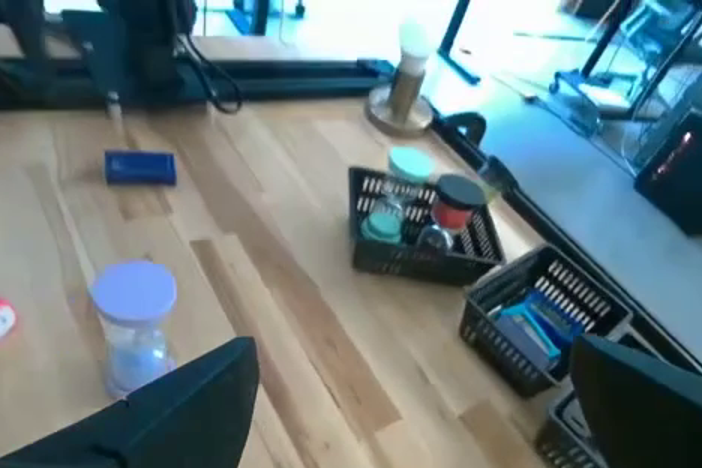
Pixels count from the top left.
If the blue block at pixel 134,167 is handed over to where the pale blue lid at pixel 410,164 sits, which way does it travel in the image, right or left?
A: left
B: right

B

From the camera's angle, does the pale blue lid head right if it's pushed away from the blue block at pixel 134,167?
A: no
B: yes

B

